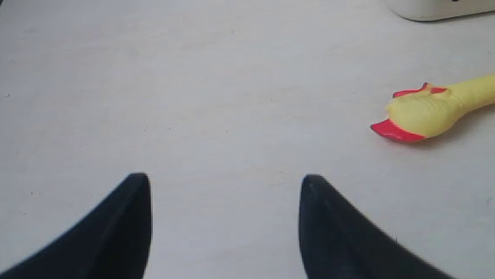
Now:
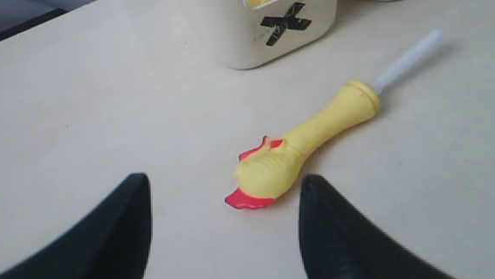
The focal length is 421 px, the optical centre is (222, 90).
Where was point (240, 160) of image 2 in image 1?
[394, 97]
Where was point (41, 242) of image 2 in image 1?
[196, 115]
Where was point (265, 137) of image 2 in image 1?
[426, 84]
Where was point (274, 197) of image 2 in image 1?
[426, 136]
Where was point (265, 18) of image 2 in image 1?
out of view
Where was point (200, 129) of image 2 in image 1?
[356, 63]
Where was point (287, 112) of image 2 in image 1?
[453, 70]
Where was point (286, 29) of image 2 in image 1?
out of view
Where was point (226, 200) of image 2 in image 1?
[371, 127]
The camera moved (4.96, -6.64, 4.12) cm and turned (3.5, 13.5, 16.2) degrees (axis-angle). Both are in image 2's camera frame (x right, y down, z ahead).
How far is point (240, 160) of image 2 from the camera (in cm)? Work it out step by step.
Match in image 1: (394, 97)
Lens distortion: small
Without the rotation = (394, 97) rotated by (-3.5, -13.5, -16.2) degrees = (287, 89)
Parallax in y = 89 - 160 = -71 px
Pixels from centre = 89 - 90 = -1 px
Depth = (focal length · move down - pixels from centre · move ahead) / parallax = (421 · (-6.64) - (-1) · 4.12) / (-71) = (-2795.44 - (-4.12)) / (-71) = -2791.32 / (-71) = 39.3 cm
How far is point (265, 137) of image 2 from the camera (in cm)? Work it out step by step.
Match in image 1: (426, 84)
Lens distortion: small
Without the rotation = (426, 84) rotated by (-3.5, -13.5, -16.2) degrees = (310, 70)
Parallax in y = 70 - 137 = -67 px
Pixels from centre = 70 - 90 = -20 px
Depth = (focal length · move down - pixels from centre · move ahead) / parallax = (421 · (-6.64) - (-20) · 4.12) / (-67) = (-2795.44 - (-82.4)) / (-67) = -2713.04 / (-67) = 40.5 cm
